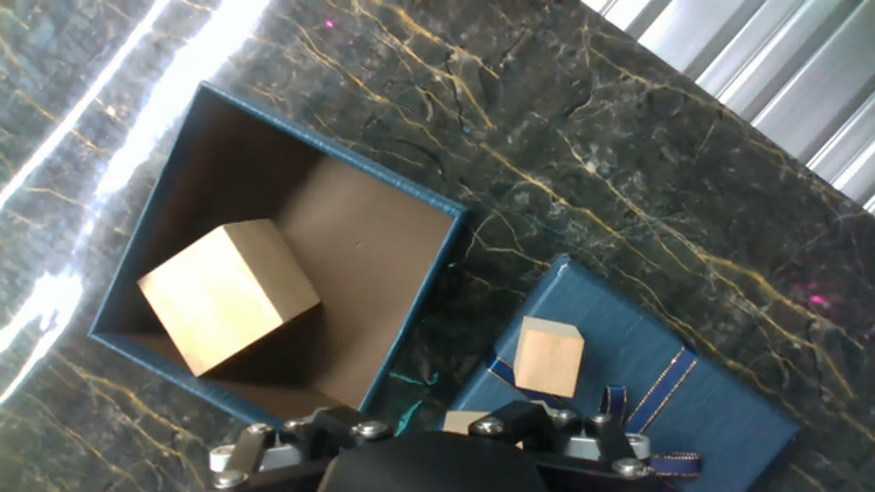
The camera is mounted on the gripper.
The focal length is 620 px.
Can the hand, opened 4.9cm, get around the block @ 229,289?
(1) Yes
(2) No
2

